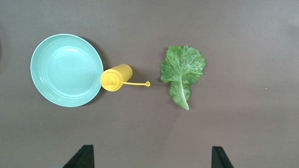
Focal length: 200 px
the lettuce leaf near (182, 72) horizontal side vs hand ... right
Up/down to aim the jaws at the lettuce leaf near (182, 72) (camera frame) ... up
